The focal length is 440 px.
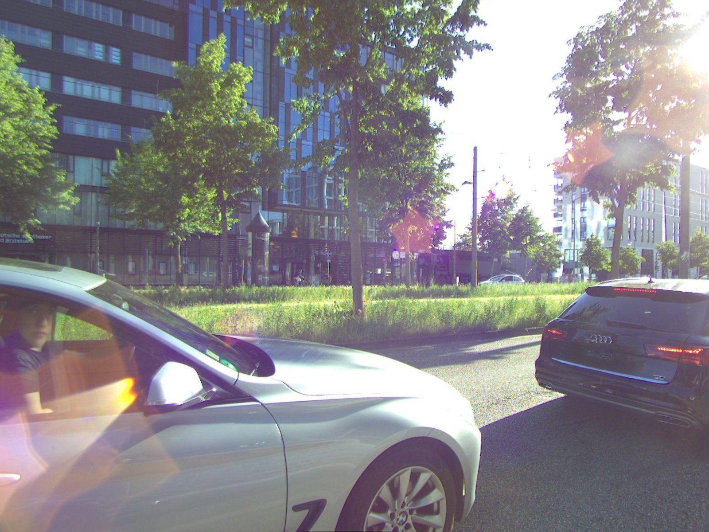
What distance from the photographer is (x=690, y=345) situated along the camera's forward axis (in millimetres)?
3703

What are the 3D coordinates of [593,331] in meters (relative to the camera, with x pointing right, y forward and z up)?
(2.30, 4.24, -0.61)

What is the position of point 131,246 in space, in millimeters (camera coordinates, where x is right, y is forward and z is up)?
(-20331, 39582, 1733)

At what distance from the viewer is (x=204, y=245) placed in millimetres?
43220

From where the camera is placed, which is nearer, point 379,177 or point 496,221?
point 379,177

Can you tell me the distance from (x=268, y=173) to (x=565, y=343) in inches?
713

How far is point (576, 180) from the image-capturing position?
48.8 feet

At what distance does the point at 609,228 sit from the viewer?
14811mm

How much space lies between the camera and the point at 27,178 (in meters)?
23.2

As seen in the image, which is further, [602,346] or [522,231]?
[522,231]

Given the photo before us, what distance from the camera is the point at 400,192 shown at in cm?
2227

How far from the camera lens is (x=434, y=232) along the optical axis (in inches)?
1546

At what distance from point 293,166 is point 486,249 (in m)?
37.1

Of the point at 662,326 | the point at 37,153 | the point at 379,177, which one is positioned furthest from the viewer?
the point at 37,153

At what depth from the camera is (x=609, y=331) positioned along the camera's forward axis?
4227 mm

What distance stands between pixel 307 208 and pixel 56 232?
23600 millimetres

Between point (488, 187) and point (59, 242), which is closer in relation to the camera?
point (59, 242)

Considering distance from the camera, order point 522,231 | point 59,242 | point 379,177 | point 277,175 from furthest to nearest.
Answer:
point 59,242
point 522,231
point 379,177
point 277,175

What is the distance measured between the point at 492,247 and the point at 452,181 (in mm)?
21299

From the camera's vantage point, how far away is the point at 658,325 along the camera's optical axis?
12.8 feet

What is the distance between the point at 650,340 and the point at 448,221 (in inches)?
1377

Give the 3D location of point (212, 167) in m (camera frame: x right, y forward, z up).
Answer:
(-5.98, 18.29, 3.98)

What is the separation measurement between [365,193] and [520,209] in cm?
1242
